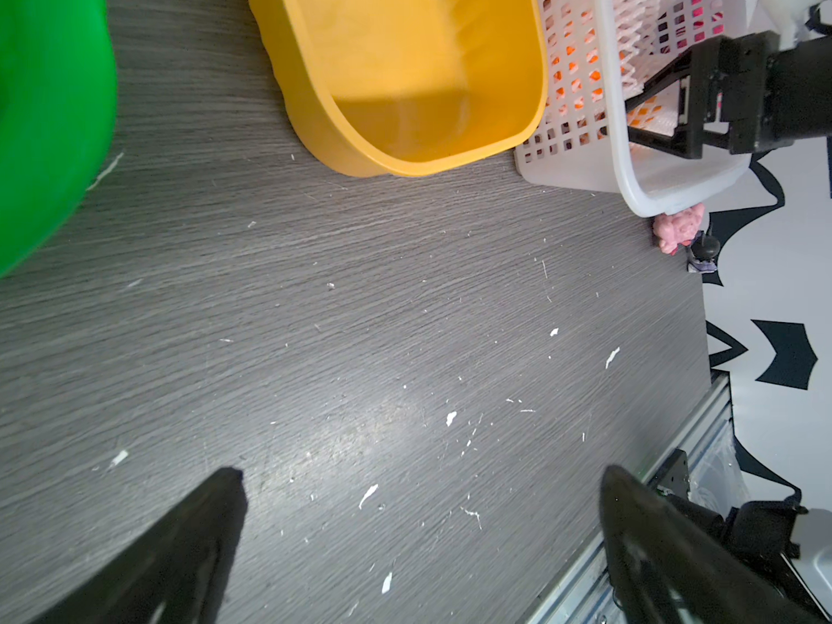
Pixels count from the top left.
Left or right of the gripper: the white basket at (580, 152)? right
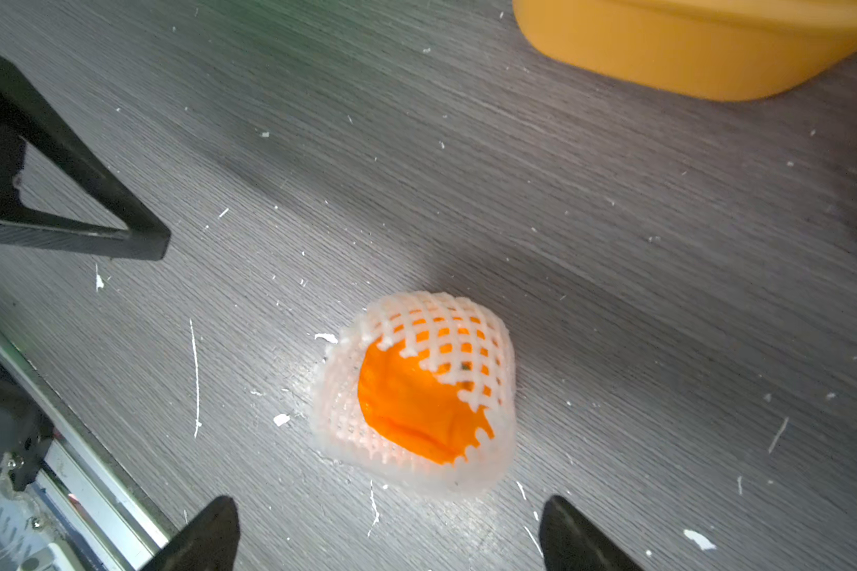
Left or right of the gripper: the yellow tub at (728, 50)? right
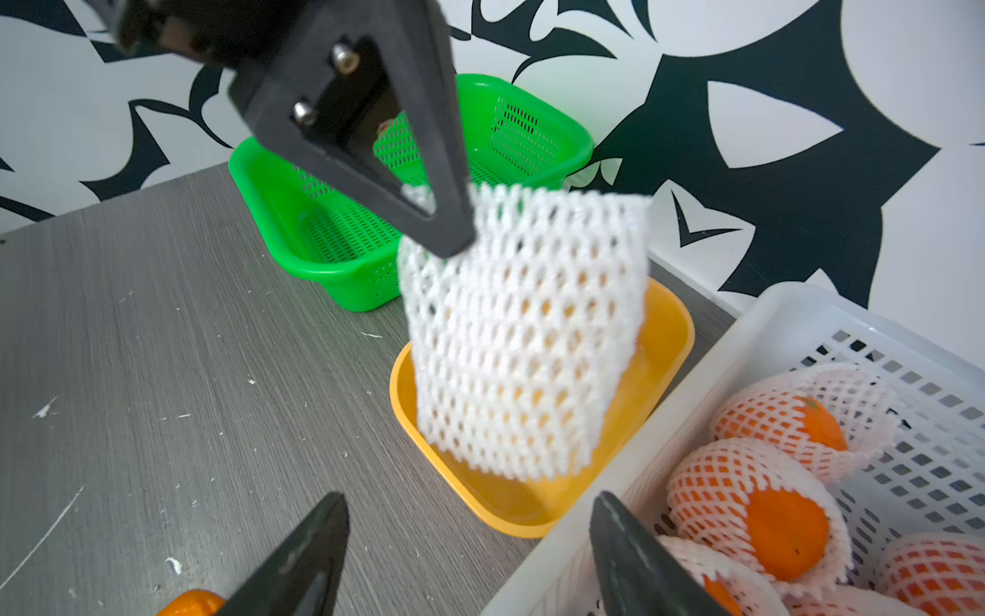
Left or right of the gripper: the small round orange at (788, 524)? right
